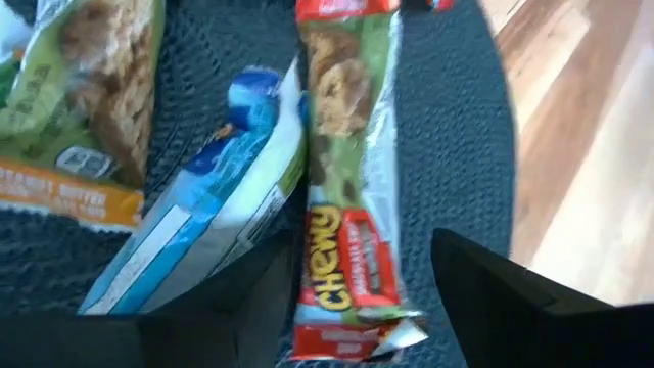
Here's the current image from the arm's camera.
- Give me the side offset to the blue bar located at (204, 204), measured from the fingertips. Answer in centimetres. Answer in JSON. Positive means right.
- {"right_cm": -4.4}
